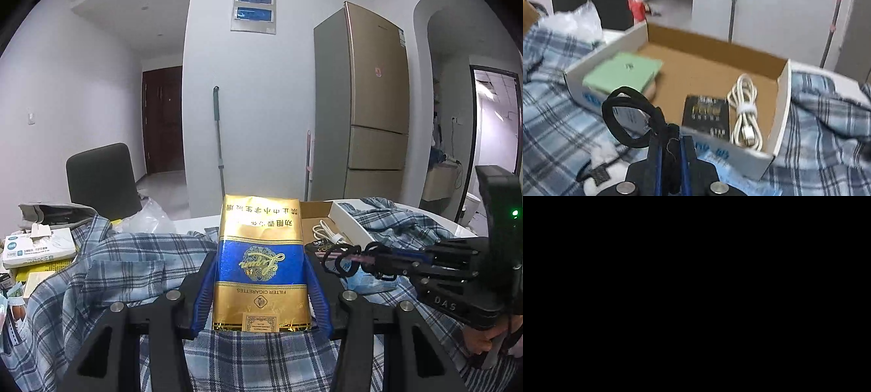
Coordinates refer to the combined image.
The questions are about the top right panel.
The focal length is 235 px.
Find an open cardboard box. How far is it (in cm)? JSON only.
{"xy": [699, 66], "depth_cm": 35.1}
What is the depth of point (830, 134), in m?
0.239
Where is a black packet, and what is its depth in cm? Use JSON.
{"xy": [706, 117], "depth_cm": 23.2}
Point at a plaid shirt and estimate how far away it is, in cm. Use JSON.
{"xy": [523, 133], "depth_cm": 22.5}
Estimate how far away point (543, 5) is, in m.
1.751
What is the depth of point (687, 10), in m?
3.137
